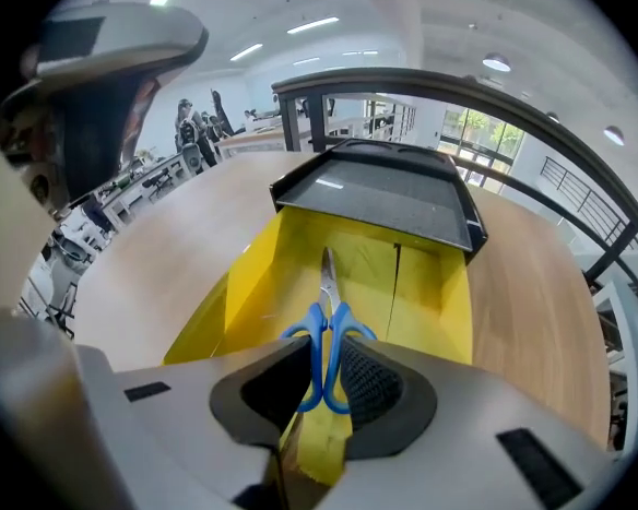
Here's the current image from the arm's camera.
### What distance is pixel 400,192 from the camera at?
16.2 centimetres

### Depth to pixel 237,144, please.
105.5 centimetres

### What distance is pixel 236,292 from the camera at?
14.9 centimetres

